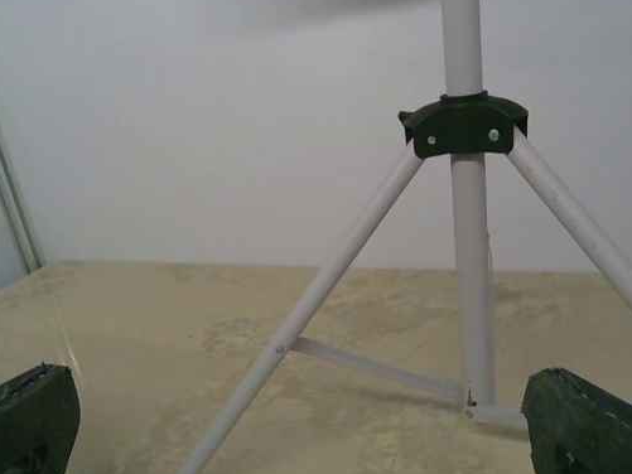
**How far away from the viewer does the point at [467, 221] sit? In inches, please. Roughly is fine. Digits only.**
11

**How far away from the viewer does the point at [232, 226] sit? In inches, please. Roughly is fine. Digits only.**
29

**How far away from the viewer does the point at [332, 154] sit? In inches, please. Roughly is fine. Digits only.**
25

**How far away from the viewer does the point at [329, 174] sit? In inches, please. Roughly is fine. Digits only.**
26

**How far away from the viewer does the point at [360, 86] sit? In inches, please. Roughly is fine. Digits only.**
23

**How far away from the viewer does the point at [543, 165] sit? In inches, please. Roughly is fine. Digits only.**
10

